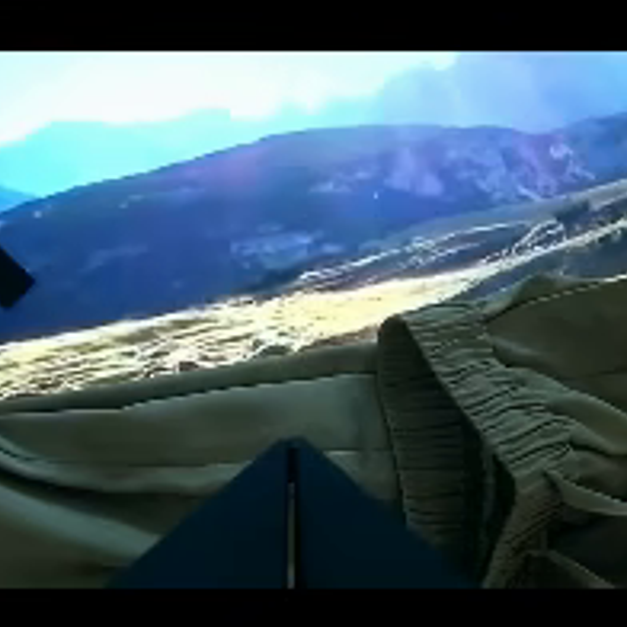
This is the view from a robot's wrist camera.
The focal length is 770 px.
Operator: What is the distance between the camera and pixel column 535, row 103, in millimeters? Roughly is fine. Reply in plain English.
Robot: Close to 554 mm.
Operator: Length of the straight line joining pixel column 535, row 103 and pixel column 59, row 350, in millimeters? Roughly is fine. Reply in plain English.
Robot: 370 mm or so.
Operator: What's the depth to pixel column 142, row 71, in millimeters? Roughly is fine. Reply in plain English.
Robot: Depth: 528 mm.
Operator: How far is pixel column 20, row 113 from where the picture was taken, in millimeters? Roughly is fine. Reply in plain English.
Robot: The camera is 513 mm from pixel column 20, row 113.
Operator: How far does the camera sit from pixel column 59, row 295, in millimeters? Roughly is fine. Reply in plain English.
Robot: Around 494 mm.
